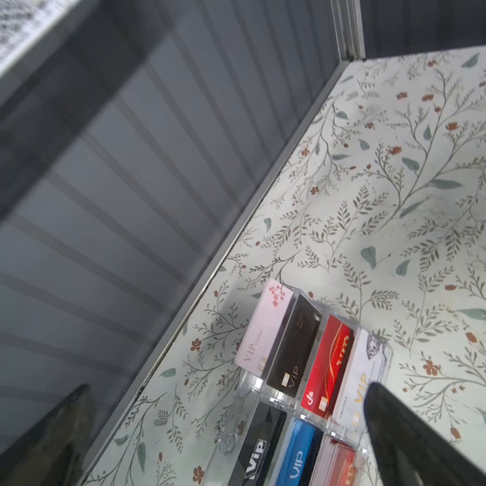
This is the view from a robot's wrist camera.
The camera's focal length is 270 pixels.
Query: If this photo were mirrored left to right, would the red card located at 325,377 end up on the right half?
Result: no
Query: To centre the red card located at 325,377 by trimming the frame, which side should I trim, right or left?
Result: left
